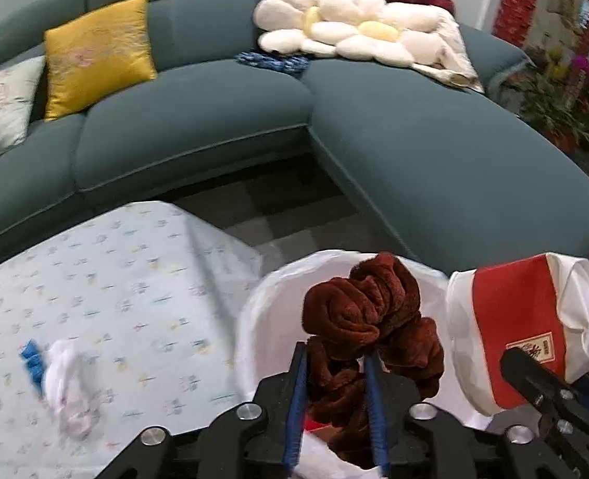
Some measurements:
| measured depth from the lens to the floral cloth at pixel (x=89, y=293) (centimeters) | 34 |
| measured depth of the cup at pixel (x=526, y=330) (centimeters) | 11 |
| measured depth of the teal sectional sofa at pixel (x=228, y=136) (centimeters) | 81 |
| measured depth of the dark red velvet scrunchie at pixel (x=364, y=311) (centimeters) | 11 |
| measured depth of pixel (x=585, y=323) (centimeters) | 9 |
